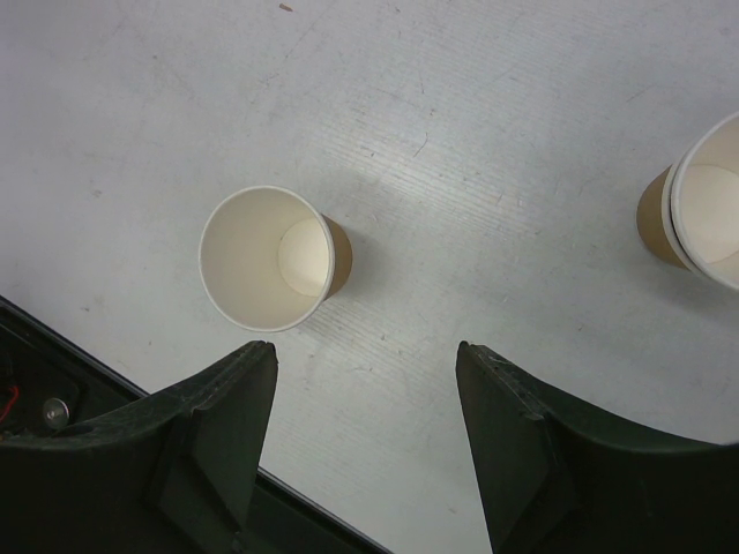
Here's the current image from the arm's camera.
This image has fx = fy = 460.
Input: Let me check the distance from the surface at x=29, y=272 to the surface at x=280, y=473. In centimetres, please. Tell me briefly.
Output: Measured in 3D, the distance from the surface at x=29, y=272 to the surface at x=280, y=473 is 30.7 centimetres.
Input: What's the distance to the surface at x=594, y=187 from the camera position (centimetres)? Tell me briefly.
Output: The range from the camera to the surface at x=594, y=187 is 30.5 centimetres.
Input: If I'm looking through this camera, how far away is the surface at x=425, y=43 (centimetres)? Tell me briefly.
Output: The surface at x=425, y=43 sits 32.9 centimetres from the camera.
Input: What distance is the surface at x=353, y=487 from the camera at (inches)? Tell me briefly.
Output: The distance from the camera to the surface at x=353, y=487 is 14.0 inches.
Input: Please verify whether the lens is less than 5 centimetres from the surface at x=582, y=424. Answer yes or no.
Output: no
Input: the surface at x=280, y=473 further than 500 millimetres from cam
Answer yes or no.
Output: no
